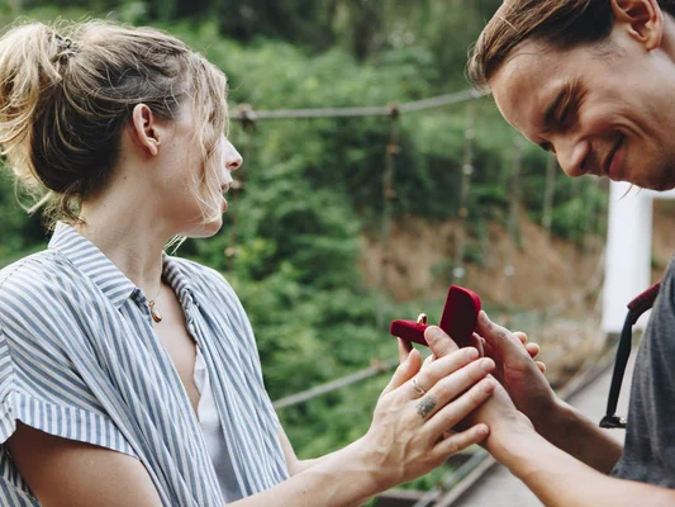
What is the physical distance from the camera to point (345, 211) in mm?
9868

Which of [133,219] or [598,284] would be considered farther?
[598,284]

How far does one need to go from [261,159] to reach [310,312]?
1.97 meters

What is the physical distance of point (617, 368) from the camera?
105cm

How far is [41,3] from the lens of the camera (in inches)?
392

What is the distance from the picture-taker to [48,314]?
105 cm

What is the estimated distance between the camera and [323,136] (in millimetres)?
10686

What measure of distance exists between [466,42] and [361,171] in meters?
3.22

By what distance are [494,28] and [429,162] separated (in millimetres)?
11614

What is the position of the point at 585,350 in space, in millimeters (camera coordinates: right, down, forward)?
(3225, 1259, 11089)

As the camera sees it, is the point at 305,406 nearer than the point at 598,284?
Yes

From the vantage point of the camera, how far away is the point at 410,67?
1202 cm

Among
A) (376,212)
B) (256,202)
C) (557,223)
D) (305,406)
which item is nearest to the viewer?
(305,406)

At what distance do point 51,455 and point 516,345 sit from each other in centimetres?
62

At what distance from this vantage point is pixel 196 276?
4.54ft

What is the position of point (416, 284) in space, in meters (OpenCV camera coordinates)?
(1.17, 0.46, 12.74)

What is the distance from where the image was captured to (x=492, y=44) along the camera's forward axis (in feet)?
3.33

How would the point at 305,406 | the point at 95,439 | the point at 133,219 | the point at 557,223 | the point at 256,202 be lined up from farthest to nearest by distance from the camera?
the point at 557,223 > the point at 256,202 > the point at 305,406 > the point at 133,219 > the point at 95,439

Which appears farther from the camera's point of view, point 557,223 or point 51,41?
point 557,223

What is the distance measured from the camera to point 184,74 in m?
1.22

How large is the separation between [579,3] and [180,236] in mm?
772

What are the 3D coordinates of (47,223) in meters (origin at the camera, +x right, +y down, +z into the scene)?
(-0.47, -0.05, 1.37)

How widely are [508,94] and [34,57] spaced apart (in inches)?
24.8
